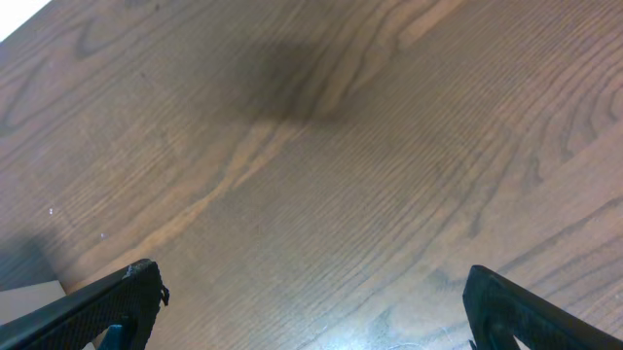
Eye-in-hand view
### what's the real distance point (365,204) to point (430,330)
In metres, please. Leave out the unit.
0.124

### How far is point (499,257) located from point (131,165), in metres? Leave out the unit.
0.379

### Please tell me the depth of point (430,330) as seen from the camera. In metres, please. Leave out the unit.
0.279

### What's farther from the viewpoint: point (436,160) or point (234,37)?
point (234,37)

